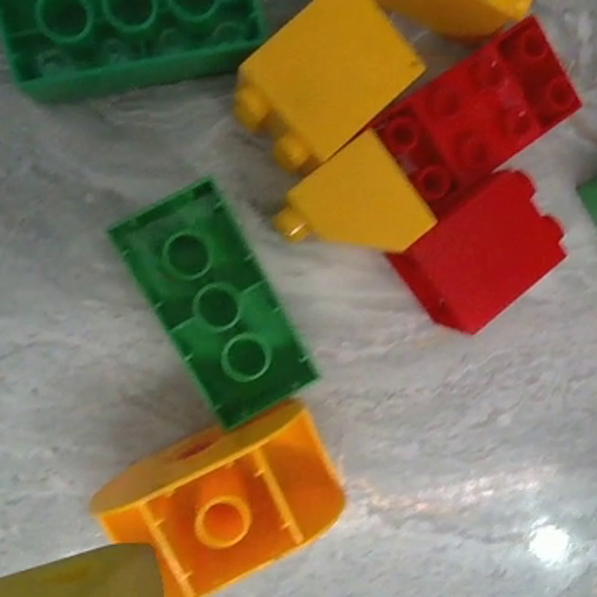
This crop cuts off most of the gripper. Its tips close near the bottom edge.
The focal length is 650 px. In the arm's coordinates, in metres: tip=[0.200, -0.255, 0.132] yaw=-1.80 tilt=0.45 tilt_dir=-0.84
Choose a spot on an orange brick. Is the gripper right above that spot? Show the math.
Orange brick: pixel (227, 507)
Where the gripper would land: (293, 430)
Gap right in the picture: about -0.020 m
Gap up in the picture: about -0.016 m
Picture right, in the arm's axes = (cos(yaw), sin(yaw)) = (cos(-1.80), sin(-1.80)) = (-0.227, -0.974)
Picture up, in the arm's axes = (-sin(yaw), cos(yaw)) = (0.974, -0.227)
Move = gap right * picture right + gap up * picture up = -0.020 * (-0.227, -0.974) + (-0.016) * (0.974, -0.227) = (-0.011, 0.023) m
Target = tip + move = (0.200, -0.255) + (-0.011, 0.023) = (0.189, -0.232) m
Length of the move = sqrt((-0.011)^2 + 0.023^2) = 0.025 m
Lined up (within 0.02 m)? 0.025 >= 0.02, so no
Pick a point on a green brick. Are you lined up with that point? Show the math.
Green brick: pixel (215, 299)
Where the gripper would land: (293, 430)
Gap right in the picture: about -0.021 m
Gap up in the picture: about 0.037 m
Picture right, in the arm's axes = (cos(yaw), sin(yaw)) = (cos(-1.80), sin(-1.80)) = (-0.227, -0.974)
Picture up, in the arm's axes = (-sin(yaw), cos(yaw)) = (0.974, -0.227)
Move = gap right * picture right + gap up * picture up = -0.021 * (-0.227, -0.974) + 0.037 * (0.974, -0.227) = (0.041, 0.012) m
Target = tip + move = (0.200, -0.255) + (0.041, 0.012) = (0.241, -0.243) m
Length of the move = sqrt(0.041^2 + 0.012^2) = 0.043 m
Lined up (within 0.02 m)? 0.043 >= 0.02, so no
